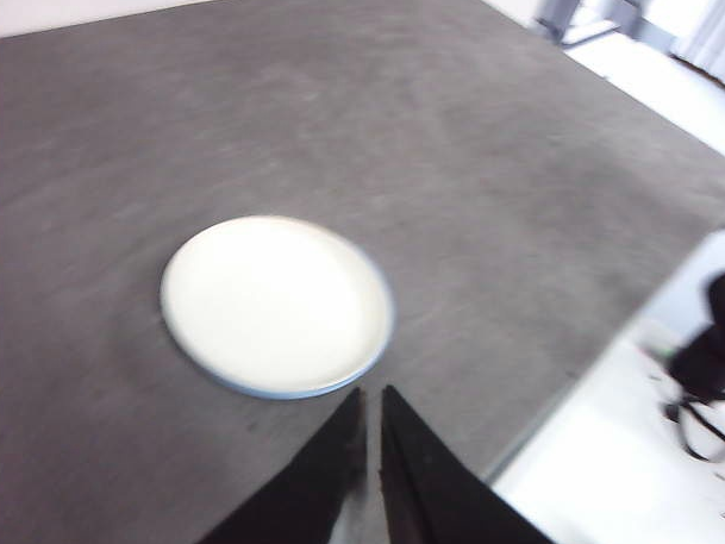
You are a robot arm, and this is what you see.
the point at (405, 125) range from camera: 77 cm
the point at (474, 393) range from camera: 51 cm
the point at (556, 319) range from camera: 60 cm
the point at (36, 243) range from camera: 52 cm
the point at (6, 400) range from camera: 42 cm
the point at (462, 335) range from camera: 55 cm
